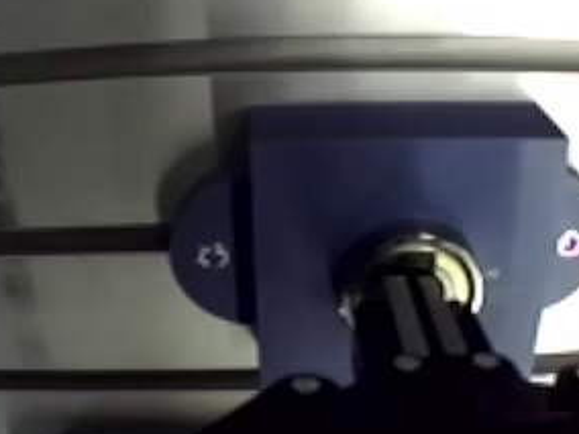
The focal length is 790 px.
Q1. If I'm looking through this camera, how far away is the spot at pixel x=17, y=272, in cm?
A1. about 21.4 cm

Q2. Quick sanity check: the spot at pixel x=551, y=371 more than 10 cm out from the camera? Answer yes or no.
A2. yes

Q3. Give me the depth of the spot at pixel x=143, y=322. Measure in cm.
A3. about 22.3 cm

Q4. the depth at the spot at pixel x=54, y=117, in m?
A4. about 0.193 m

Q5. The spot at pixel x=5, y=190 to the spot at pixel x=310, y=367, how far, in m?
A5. about 0.094 m

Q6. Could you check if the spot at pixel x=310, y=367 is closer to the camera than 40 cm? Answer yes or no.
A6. yes

